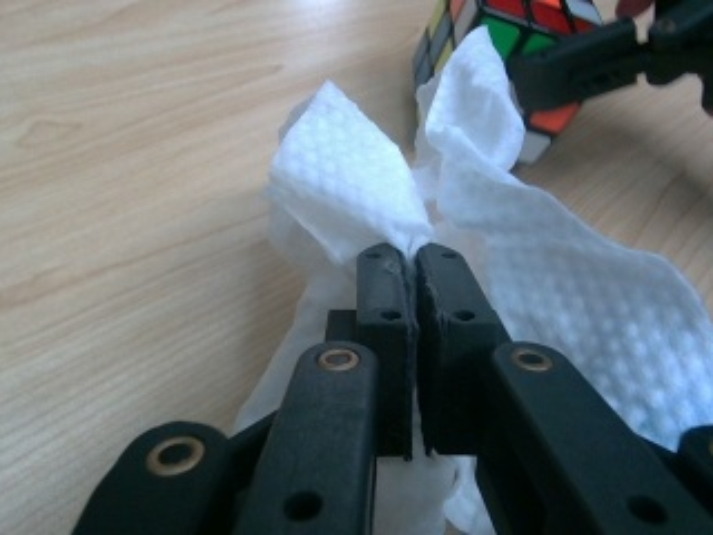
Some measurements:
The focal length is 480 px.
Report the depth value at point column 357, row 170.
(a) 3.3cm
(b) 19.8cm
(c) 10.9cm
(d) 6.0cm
(c) 10.9cm
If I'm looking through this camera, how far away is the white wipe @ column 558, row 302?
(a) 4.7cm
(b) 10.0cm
(b) 10.0cm
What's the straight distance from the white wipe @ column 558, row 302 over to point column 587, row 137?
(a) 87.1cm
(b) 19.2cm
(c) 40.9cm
(b) 19.2cm
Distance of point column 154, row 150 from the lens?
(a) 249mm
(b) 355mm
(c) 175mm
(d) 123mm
(c) 175mm
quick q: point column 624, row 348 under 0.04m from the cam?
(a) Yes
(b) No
(b) No
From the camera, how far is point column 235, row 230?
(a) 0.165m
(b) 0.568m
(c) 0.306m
(a) 0.165m
